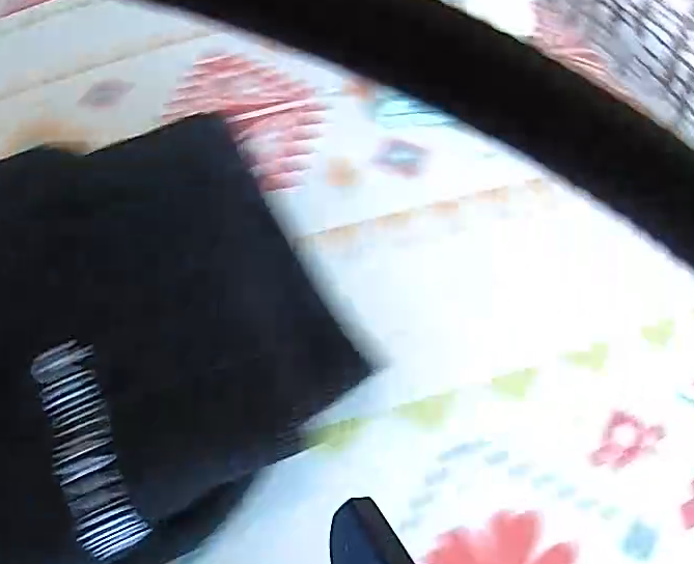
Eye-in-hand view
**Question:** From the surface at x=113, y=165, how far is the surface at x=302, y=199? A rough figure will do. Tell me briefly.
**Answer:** approx 0.07m

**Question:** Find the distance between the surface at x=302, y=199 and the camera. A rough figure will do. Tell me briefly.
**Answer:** 0.25m, roughly.

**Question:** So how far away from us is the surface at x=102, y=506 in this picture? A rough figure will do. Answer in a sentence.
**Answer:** I'd say 0.16m.

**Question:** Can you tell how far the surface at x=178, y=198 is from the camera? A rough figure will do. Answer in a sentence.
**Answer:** It's about 0.22m away.

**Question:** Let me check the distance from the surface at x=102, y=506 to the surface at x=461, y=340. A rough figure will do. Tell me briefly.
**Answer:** roughly 0.13m

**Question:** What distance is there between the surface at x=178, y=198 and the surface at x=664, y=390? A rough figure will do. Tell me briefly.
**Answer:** Straight line: 0.19m.

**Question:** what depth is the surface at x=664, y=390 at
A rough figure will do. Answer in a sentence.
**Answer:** The surface at x=664, y=390 sits about 0.21m away.

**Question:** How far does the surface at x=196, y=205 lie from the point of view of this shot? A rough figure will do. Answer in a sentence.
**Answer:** I'd say 0.22m.

